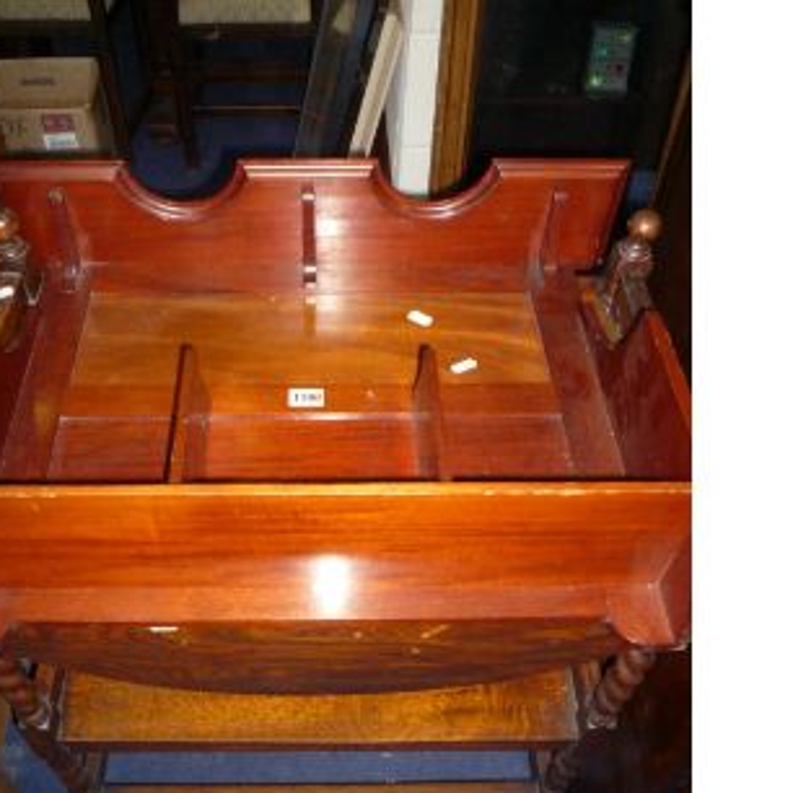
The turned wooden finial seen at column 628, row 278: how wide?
0.2 ft
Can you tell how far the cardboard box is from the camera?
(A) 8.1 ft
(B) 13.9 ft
(A) 8.1 ft
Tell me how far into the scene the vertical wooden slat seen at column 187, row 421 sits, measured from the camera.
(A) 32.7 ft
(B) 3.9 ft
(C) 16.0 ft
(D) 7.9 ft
(B) 3.9 ft
